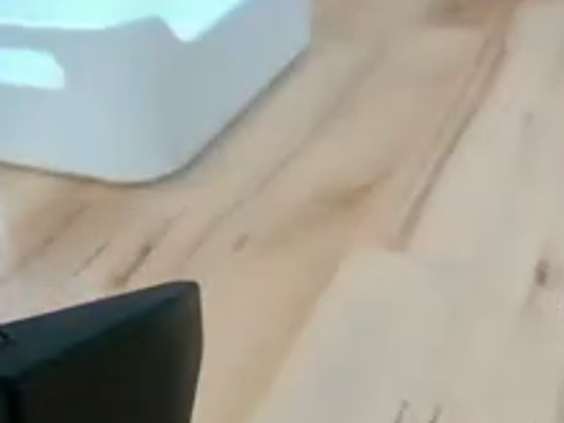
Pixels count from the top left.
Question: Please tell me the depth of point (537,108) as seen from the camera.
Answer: 397 millimetres

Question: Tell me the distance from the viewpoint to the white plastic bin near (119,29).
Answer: 338 millimetres

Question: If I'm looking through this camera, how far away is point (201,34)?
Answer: 378 millimetres

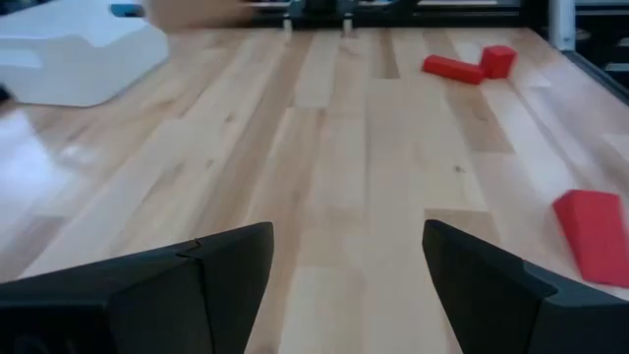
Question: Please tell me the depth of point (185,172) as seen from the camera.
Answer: 276 millimetres

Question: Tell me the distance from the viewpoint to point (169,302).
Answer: 50 millimetres

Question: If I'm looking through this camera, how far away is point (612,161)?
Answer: 269 millimetres

